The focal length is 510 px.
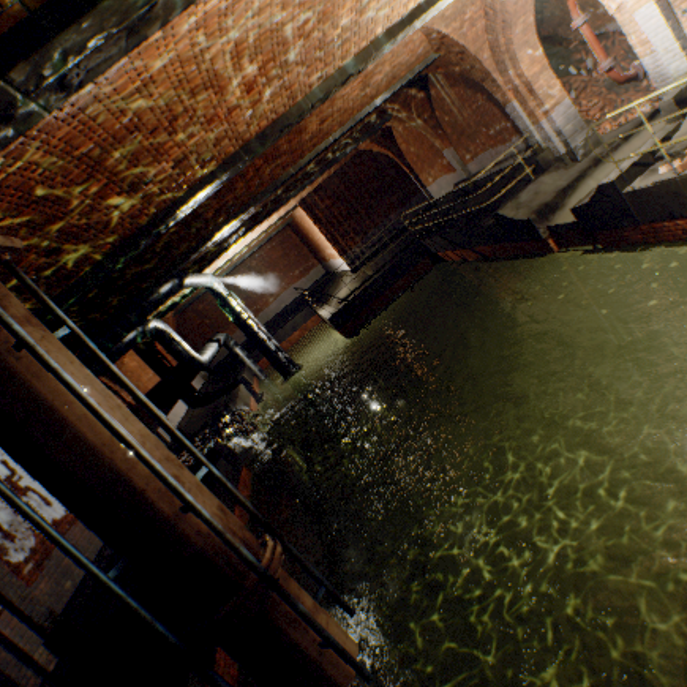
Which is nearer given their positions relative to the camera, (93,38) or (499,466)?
(93,38)

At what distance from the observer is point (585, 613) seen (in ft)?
29.1

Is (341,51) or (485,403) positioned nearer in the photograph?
(341,51)

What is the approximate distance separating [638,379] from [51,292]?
40.0 ft

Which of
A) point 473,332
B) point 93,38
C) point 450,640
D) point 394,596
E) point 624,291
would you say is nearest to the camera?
point 93,38

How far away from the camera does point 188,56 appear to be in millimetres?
4709

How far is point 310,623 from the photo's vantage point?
5.28 m

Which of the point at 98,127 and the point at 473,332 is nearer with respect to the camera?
the point at 98,127

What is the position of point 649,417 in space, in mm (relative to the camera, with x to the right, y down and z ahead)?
(6888, 1660, 11006)

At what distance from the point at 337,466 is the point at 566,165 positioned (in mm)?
13867

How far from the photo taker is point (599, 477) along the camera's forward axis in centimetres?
1113

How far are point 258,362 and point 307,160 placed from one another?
19370 mm

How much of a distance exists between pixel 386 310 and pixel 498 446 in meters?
7.69

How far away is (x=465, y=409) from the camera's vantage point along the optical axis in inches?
719

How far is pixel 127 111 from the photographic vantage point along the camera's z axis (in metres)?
4.84

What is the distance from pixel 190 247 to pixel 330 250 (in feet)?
39.7

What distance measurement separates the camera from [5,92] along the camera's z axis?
8.63 feet

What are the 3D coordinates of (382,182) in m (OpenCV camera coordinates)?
(1.84, -7.24, 22.52)

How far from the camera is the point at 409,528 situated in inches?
571

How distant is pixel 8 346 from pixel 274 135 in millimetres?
4609

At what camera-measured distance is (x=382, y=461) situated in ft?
62.7

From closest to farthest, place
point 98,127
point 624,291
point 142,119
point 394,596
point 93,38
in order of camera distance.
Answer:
point 93,38, point 98,127, point 142,119, point 624,291, point 394,596

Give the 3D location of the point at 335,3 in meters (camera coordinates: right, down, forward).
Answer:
(-0.08, -4.08, 6.02)
